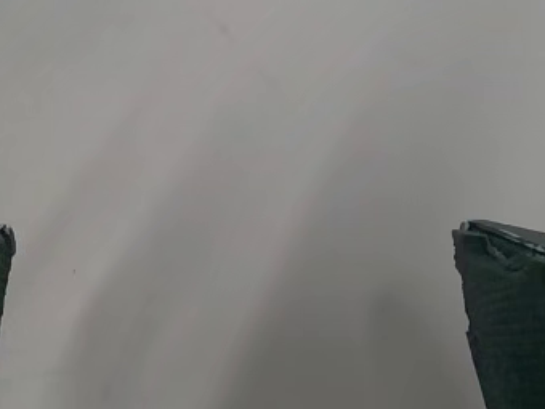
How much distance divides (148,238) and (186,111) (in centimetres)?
4.5

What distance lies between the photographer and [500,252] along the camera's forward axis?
0.09 m

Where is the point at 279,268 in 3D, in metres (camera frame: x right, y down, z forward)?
(0.001, 0.016, 0.159)

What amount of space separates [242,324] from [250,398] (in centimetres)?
1.8

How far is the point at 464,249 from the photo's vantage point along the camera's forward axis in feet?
0.33

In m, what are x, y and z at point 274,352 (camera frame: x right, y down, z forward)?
(0.000, 0.033, 0.146)

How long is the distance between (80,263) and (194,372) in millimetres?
41

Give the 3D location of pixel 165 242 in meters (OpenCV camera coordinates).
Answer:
(-0.028, 0.010, 0.162)

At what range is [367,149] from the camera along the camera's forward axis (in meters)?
0.18

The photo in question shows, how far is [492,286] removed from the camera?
94 millimetres

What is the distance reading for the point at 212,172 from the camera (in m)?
0.18

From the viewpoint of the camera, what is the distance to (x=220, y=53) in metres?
0.20

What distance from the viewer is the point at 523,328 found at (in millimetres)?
85

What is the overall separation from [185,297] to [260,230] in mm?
27

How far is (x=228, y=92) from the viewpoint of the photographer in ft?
0.63

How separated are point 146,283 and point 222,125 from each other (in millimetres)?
55

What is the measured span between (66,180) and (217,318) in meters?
0.06

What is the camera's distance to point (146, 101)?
0.19m
